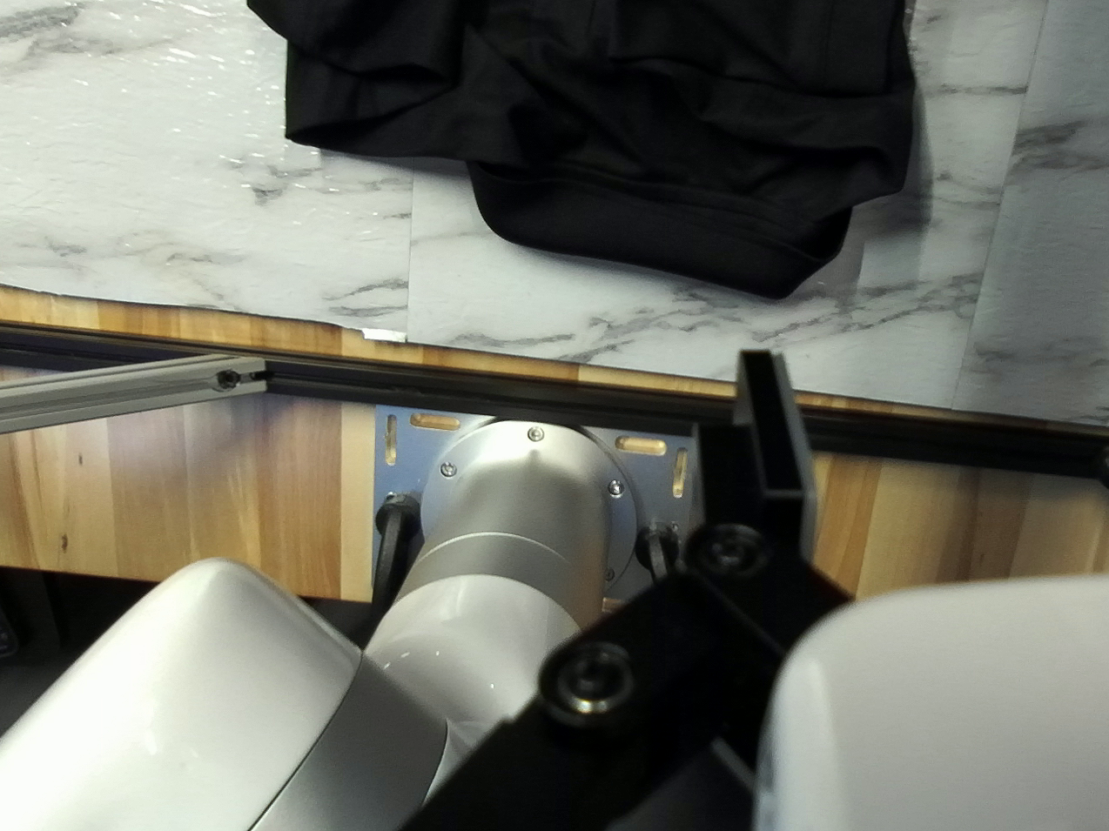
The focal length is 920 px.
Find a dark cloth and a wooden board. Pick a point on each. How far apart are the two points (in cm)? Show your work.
Dark cloth: pixel (628, 46), depth ≈ 44.1 cm
Wooden board: pixel (123, 496), depth ≈ 54.9 cm
Offset across the image ≈ 38.3 cm
Depth offset = 54.9 - 44.1 = 10.8 cm
Straight-line distance = √(offset across the image² + depth offset²) = √(38.3² + 10.8²) = 39.8 cm
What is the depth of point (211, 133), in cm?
47.7
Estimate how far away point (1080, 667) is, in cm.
7.2
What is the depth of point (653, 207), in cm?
45.4
